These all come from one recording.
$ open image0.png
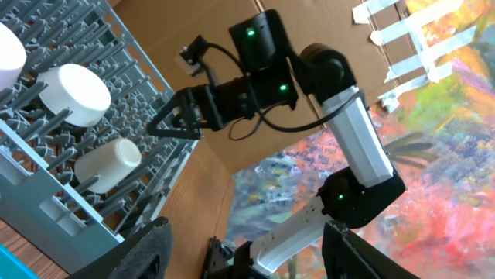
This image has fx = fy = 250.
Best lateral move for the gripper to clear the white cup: right.
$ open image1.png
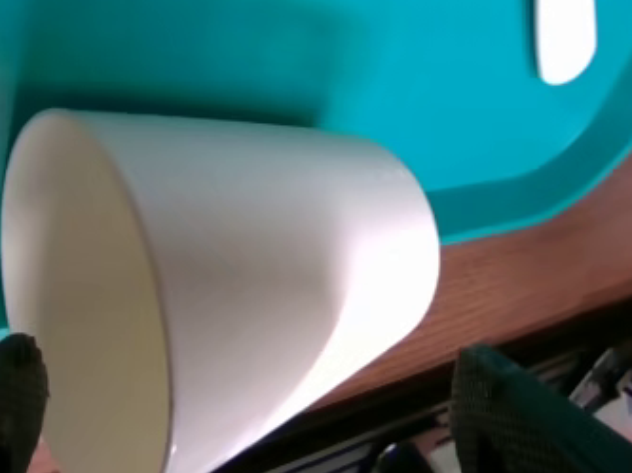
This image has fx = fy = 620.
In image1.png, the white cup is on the left.
